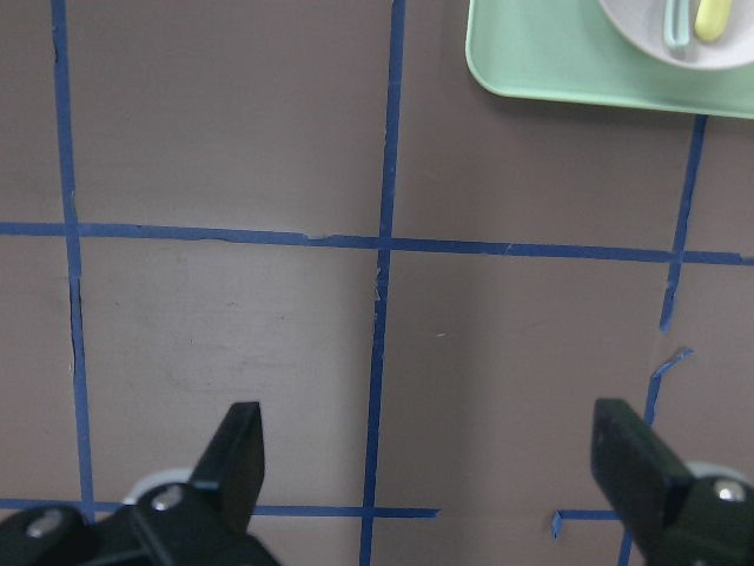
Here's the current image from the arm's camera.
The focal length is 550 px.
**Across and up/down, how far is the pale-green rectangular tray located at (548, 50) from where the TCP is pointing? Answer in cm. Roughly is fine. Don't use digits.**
right ten centimetres; up fifteen centimetres

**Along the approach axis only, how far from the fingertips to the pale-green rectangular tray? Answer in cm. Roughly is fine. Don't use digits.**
twenty-nine centimetres

